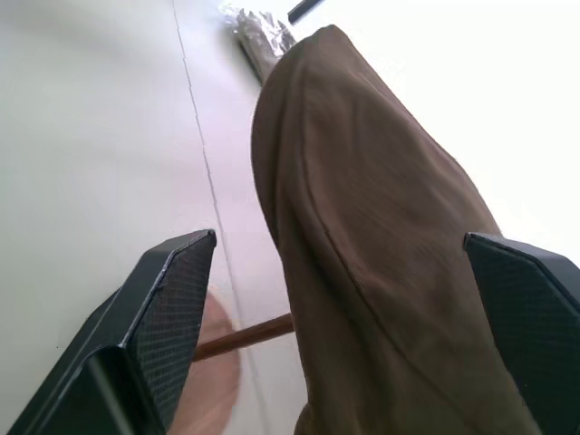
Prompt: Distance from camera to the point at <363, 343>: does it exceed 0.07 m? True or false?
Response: true

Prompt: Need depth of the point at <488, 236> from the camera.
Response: 9.6 cm

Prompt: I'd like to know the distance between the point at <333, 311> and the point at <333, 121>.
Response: 6.2 cm

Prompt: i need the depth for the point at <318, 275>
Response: 10.4 cm

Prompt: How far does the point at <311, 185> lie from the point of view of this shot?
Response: 11.0 cm

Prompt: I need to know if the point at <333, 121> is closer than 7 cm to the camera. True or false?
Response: false

